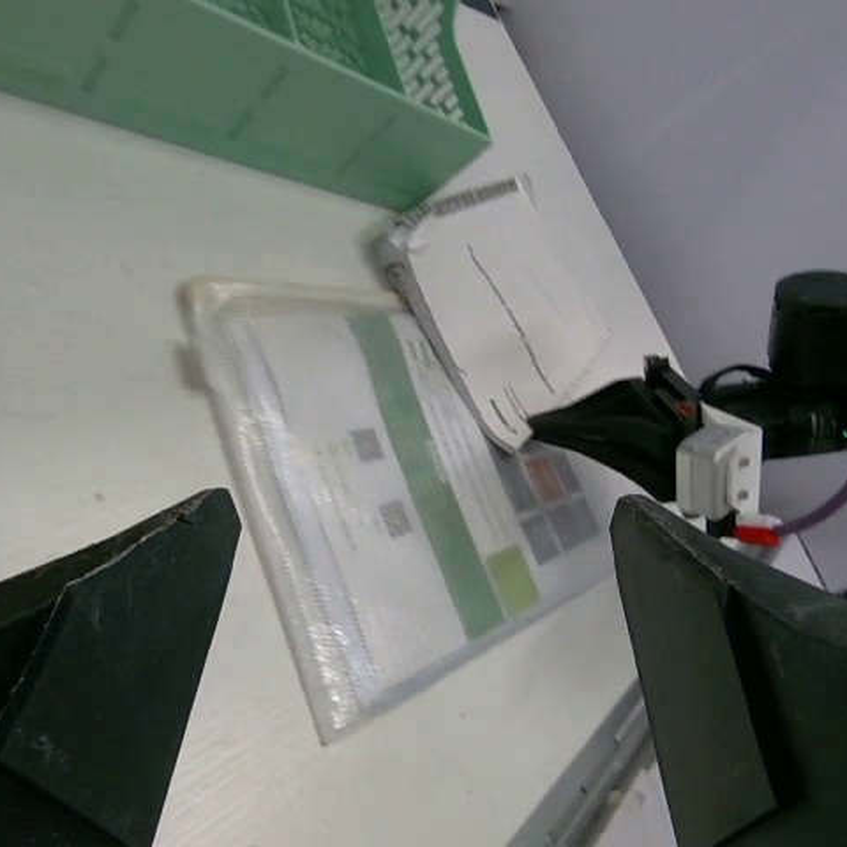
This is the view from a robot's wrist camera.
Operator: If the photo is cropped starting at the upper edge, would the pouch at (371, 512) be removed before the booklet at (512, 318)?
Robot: no
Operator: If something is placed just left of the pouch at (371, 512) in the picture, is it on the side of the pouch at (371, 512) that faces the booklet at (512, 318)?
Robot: no
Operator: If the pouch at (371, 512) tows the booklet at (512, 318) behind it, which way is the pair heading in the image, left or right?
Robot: left
